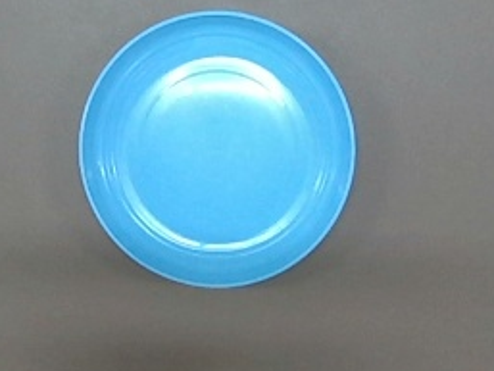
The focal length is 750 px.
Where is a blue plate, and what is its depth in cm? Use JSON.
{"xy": [216, 145], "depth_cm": 54.9}
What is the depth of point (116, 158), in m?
0.544
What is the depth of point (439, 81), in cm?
55.0
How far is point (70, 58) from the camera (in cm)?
54.5
